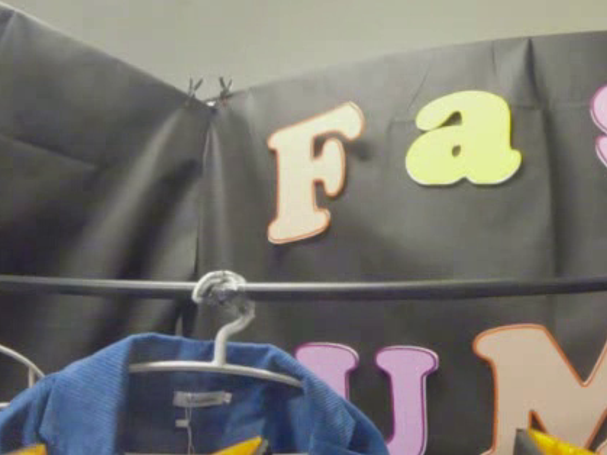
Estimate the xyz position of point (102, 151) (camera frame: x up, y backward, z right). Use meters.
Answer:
(0.205, -1.013, -0.485)

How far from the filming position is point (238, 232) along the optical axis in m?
1.12

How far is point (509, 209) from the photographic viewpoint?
0.79 metres

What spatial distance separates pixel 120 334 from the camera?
0.92 m

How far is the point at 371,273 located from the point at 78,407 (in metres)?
0.69

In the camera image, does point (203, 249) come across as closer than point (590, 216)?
No

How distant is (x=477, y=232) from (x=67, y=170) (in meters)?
0.87

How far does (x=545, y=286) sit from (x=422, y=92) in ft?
2.47

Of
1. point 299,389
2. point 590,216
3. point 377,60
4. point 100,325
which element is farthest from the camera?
point 377,60

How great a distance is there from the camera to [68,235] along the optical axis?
883 mm

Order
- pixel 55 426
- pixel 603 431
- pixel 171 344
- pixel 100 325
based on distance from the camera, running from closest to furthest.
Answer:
1. pixel 55 426
2. pixel 171 344
3. pixel 603 431
4. pixel 100 325

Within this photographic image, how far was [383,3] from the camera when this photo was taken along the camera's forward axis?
1.62 meters

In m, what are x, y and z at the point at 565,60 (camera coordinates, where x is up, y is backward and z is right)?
(0.441, -0.851, 0.566)

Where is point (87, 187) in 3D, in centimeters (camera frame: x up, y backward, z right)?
(10.4, -95.5, -48.9)

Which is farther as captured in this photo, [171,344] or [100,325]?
[100,325]

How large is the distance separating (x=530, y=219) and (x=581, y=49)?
0.51 m

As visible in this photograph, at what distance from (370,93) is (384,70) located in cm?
8.8

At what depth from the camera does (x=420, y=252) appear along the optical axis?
0.85 m

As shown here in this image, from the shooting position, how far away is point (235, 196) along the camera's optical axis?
1.17 metres

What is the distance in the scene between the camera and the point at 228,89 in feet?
4.85

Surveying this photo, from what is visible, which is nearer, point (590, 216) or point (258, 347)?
point (258, 347)

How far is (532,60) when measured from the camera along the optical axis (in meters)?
0.89

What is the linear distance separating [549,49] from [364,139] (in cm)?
50.5
